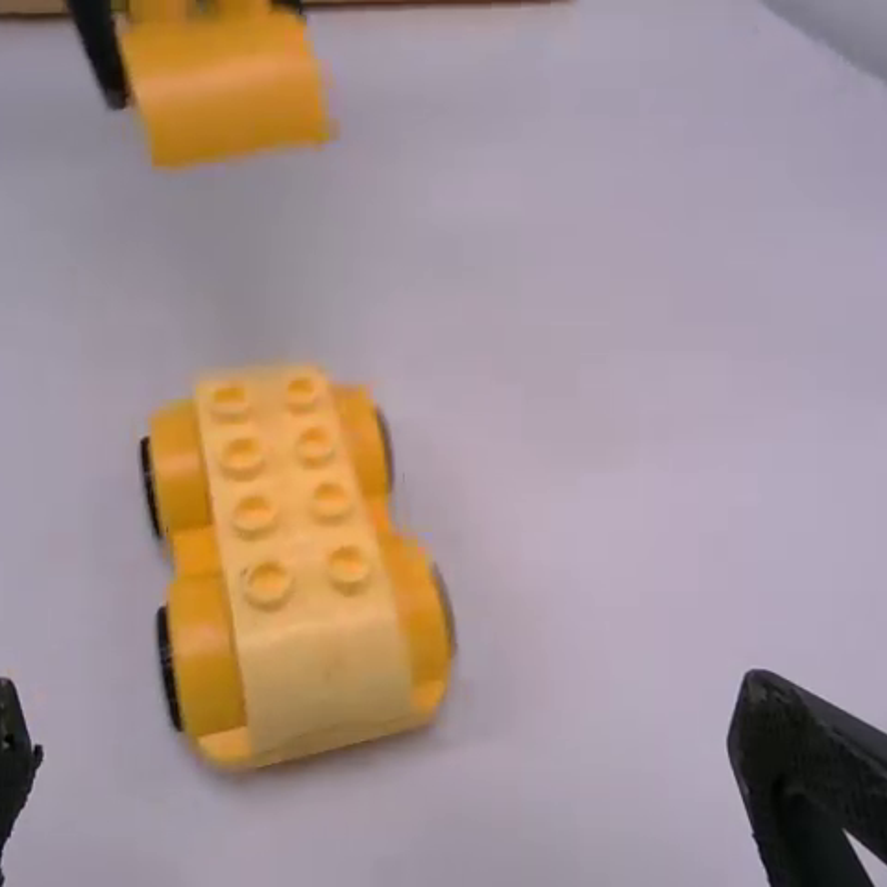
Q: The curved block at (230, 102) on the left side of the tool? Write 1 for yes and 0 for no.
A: 1
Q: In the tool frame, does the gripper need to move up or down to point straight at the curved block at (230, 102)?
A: Up.
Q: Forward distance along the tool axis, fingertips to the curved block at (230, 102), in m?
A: 0.068 m.
